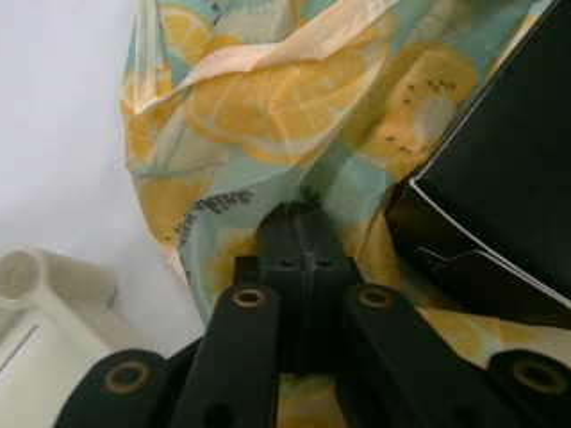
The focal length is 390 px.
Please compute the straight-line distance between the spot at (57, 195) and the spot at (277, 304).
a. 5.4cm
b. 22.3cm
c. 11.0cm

c

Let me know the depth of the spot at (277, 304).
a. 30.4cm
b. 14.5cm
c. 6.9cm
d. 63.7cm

c

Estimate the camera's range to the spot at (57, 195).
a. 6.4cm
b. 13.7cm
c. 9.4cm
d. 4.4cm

b

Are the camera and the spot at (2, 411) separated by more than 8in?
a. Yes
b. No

b

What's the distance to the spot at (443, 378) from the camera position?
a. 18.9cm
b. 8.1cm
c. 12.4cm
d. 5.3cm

d

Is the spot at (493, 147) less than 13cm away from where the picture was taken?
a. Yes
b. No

a

